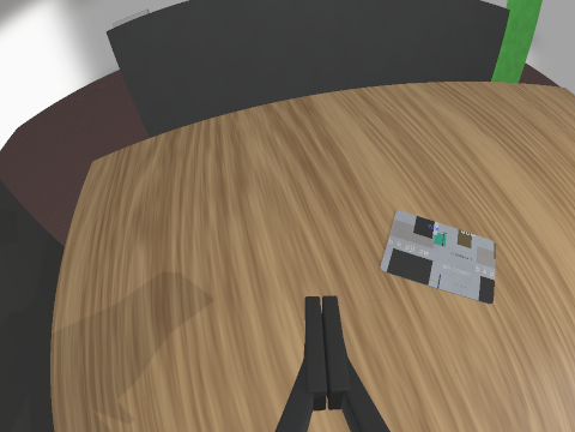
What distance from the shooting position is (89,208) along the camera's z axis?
23.4 centimetres

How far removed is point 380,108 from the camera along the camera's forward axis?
0.28 metres

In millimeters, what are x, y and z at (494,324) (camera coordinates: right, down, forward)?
(133, 71, 129)

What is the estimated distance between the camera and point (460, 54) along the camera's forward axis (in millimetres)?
557

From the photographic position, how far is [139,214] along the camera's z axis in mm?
219

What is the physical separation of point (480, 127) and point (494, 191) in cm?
11.2

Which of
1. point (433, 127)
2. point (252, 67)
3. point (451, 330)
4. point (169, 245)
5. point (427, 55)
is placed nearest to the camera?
point (451, 330)

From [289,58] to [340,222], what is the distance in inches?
18.35

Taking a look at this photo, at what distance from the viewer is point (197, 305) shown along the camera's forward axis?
16.4 centimetres

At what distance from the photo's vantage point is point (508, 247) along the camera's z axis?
0.16 meters

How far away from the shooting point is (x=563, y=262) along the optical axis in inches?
5.52

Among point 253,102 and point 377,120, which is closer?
point 377,120

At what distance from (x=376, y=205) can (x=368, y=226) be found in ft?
0.07

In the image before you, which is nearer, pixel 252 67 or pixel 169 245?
pixel 169 245

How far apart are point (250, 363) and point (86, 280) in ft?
0.52

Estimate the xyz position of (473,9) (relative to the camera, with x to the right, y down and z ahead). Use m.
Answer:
(0.483, -0.555, 0.442)

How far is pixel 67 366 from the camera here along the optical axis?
136mm
